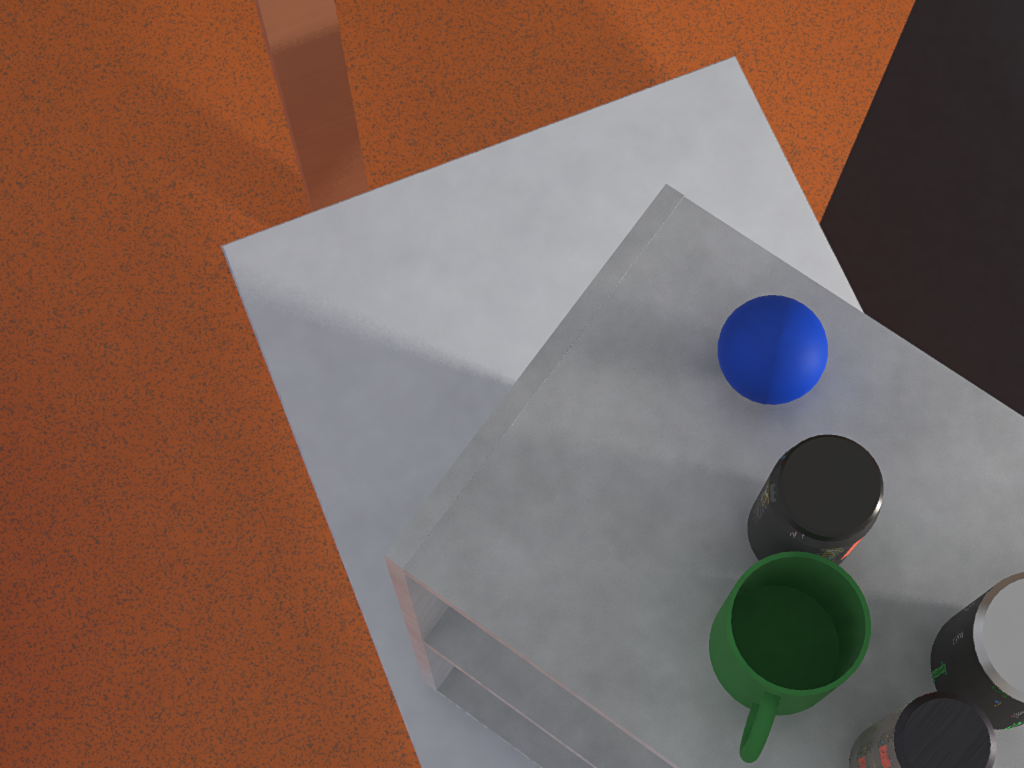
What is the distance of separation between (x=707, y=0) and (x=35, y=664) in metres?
1.429

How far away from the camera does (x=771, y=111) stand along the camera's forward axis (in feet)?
8.833

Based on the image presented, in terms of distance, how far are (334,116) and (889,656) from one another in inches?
52.36

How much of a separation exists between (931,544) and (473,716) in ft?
1.970

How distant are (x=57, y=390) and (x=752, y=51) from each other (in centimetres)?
118.0

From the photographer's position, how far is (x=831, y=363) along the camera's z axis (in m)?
1.103

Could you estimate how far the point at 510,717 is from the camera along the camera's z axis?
1.554 meters

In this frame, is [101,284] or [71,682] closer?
[71,682]

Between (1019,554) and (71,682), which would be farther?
(71,682)

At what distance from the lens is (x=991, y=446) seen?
1087 mm

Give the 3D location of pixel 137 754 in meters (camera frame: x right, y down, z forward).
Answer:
(-0.513, 0.508, 2.390)

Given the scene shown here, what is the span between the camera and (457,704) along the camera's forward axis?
5.109 ft

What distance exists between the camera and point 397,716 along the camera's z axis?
7.895 feet

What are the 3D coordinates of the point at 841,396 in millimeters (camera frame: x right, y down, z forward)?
(207, 8, 1097)

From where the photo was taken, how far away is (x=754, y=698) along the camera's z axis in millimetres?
1002

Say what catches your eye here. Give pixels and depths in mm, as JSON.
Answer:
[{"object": "ball", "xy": [772, 349], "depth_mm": 1037}, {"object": "jar", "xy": [817, 500], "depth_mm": 956}]

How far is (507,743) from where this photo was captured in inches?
61.40

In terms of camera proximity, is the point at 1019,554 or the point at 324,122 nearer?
the point at 1019,554
